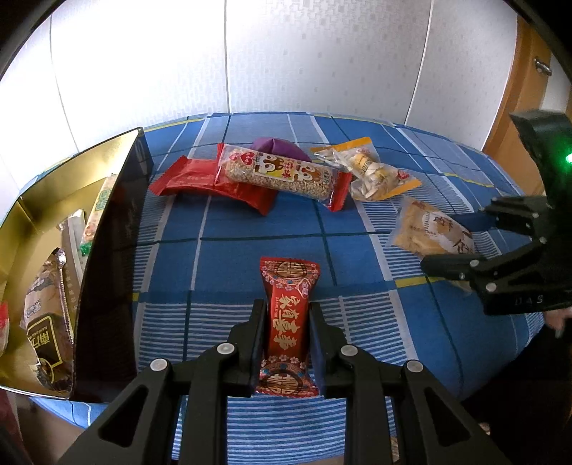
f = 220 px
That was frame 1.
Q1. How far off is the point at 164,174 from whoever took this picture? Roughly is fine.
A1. 19 cm

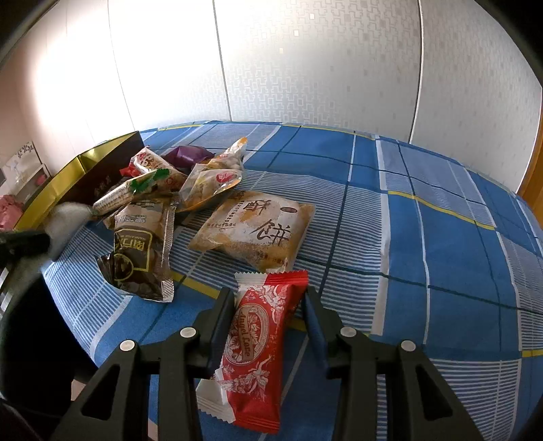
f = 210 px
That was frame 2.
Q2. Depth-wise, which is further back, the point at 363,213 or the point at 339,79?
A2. the point at 339,79

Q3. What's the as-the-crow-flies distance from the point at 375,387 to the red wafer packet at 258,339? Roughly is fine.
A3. 6 cm

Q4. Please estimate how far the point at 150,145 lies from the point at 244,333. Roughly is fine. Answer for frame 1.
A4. 32 cm

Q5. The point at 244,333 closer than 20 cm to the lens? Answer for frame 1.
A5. yes

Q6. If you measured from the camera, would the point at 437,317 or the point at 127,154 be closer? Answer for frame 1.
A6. the point at 437,317

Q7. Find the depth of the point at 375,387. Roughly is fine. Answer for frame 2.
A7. 4 cm

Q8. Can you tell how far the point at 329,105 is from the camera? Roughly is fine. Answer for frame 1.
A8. 36 cm

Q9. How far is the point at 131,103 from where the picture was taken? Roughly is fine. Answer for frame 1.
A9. 28 cm

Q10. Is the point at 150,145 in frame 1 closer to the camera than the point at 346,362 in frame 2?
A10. no

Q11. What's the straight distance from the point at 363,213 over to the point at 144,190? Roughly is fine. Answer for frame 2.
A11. 21 cm

